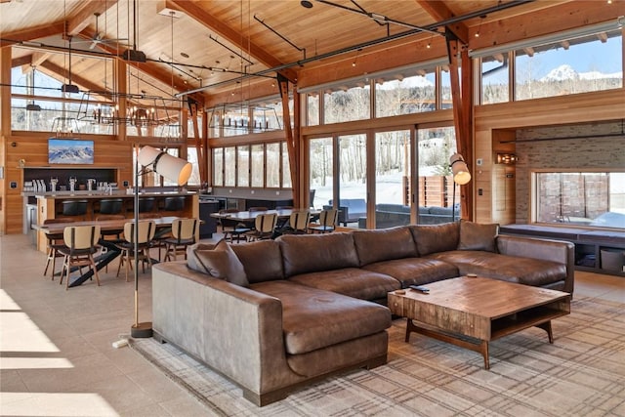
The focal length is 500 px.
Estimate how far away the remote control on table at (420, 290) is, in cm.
444.7
